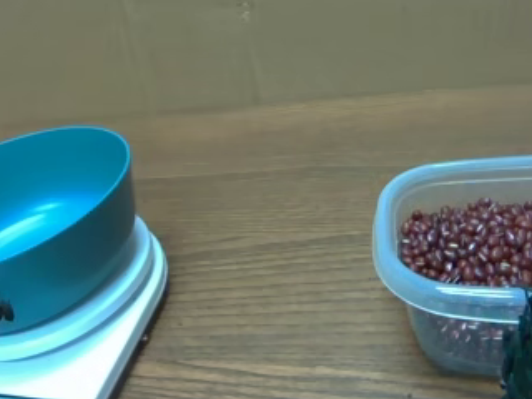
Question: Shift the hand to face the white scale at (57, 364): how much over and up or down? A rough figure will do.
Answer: left: 12 cm / down: 18 cm

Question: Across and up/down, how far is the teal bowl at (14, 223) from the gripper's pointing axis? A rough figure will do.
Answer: left: 19 cm / down: 17 cm

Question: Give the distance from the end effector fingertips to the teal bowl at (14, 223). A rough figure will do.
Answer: around 37 cm

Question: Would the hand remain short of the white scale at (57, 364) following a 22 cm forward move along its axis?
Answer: no

